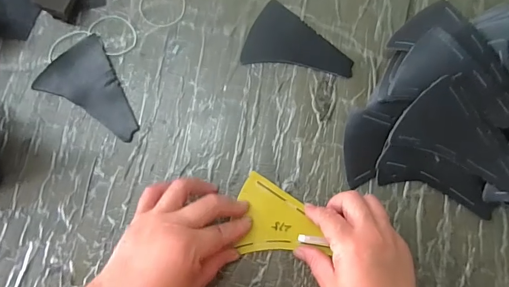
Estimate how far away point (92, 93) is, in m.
0.404
